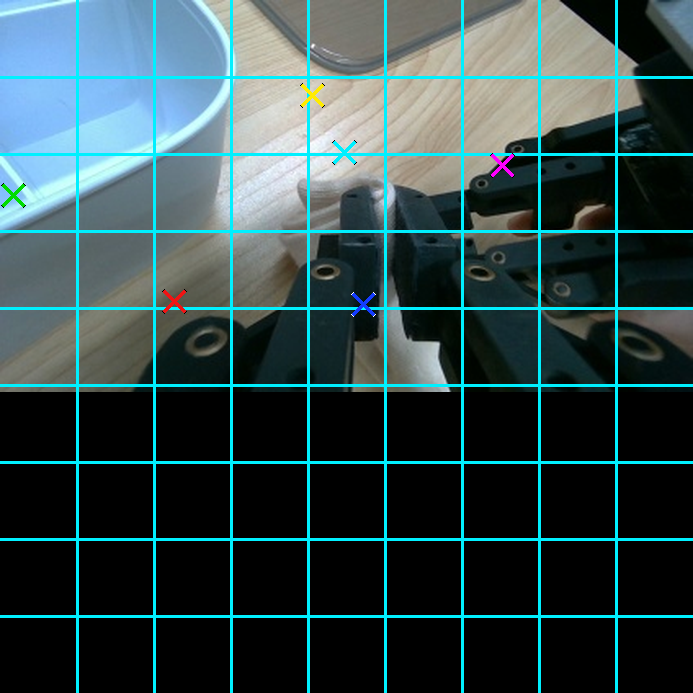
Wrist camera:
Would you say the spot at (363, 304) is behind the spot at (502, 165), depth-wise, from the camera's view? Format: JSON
{"value": false}
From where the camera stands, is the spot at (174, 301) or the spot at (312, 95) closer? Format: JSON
{"value": "spot at (174, 301)"}
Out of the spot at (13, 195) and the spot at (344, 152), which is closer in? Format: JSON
{"value": "spot at (13, 195)"}
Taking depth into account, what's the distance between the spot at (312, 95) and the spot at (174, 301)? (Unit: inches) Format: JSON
{"value_in": 5.2}
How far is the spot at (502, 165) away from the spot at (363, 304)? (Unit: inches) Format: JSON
{"value_in": 4.4}
